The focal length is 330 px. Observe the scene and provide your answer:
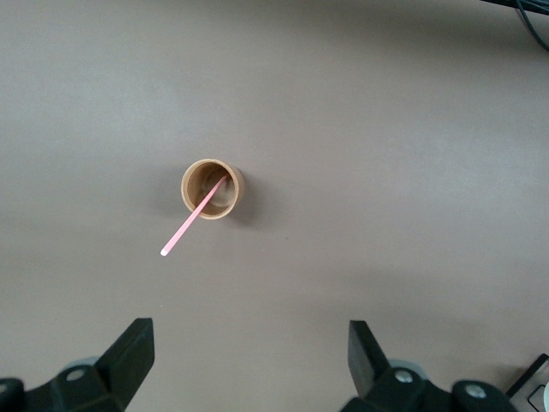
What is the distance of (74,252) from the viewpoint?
0.585m

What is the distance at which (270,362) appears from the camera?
61.5 cm

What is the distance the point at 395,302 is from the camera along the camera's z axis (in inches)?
24.08

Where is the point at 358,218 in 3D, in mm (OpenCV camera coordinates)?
(146, 20, 596)

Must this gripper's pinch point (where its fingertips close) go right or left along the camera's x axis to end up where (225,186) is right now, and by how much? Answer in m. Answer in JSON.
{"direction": "left", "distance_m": 0.078}

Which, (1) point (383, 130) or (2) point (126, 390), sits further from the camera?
(1) point (383, 130)

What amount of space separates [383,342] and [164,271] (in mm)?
425

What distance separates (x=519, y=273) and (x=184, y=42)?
73.3 cm

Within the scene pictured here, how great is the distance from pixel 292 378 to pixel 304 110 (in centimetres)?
49.3

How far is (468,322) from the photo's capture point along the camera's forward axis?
619 mm

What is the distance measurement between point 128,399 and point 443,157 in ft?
1.992

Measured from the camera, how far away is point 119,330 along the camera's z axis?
1.971ft

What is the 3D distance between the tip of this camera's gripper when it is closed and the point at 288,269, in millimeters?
441

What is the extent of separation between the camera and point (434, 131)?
0.585m

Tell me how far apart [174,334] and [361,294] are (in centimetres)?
35.0

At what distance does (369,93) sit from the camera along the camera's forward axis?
57.6 centimetres

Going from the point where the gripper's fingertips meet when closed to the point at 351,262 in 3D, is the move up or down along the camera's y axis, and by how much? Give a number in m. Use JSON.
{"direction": "down", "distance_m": 0.040}

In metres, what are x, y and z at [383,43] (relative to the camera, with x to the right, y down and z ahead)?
(0.183, -0.283, 0.568)

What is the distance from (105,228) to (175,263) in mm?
137

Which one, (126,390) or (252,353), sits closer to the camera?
(126,390)

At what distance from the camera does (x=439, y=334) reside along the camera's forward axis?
2.034ft

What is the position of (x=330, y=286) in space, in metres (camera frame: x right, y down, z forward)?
(0.098, 0.144, 0.606)

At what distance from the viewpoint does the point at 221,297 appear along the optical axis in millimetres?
601

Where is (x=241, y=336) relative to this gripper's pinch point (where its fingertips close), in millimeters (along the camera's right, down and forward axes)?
(-54, 178, 445)

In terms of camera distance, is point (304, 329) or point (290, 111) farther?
point (304, 329)
